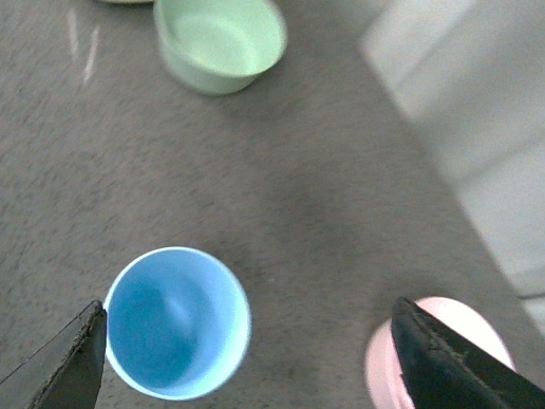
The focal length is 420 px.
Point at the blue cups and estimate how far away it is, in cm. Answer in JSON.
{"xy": [179, 322], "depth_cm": 30.4}
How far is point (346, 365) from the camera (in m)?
0.34
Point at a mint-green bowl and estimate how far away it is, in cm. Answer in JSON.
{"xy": [221, 30], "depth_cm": 42.4}
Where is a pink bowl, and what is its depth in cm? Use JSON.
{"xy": [383, 376], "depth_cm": 31.6}
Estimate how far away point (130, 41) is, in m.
0.39
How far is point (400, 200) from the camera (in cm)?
42.5
